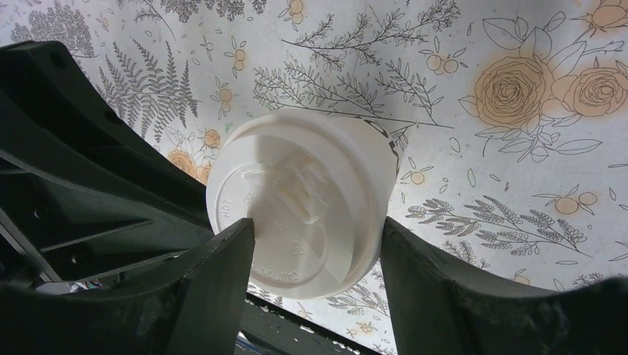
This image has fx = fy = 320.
Could you tell me the width of the top cup?
1) 43 mm 2) 22 mm 3) 82 mm 4) 157 mm
3

From this vantage point, how far off is the top cup?
1) 218 mm 2) 126 mm 3) 376 mm 4) 650 mm
2

